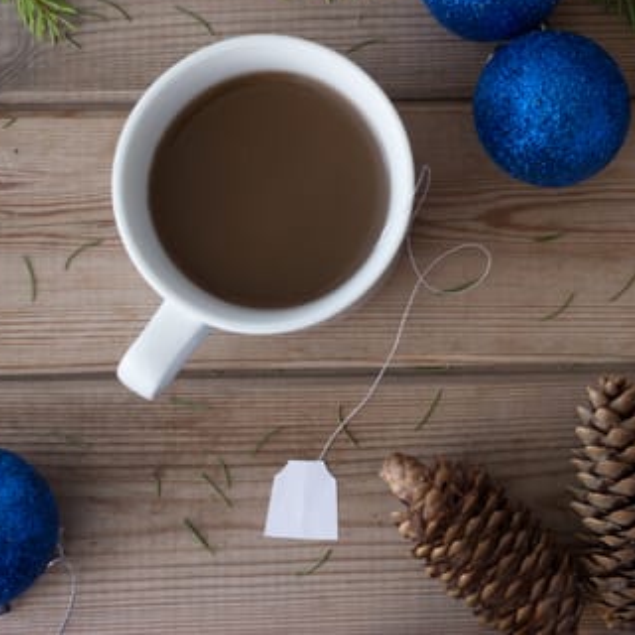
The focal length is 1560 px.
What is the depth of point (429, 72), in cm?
53.4
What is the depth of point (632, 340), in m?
0.536
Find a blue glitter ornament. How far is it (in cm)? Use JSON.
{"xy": [552, 108], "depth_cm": 48.0}
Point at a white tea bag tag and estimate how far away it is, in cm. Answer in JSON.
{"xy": [304, 503], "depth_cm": 52.5}
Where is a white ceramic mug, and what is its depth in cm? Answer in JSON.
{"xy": [151, 254], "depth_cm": 48.1}
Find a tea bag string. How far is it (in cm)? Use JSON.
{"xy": [411, 300], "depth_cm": 53.2}
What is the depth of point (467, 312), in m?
0.533
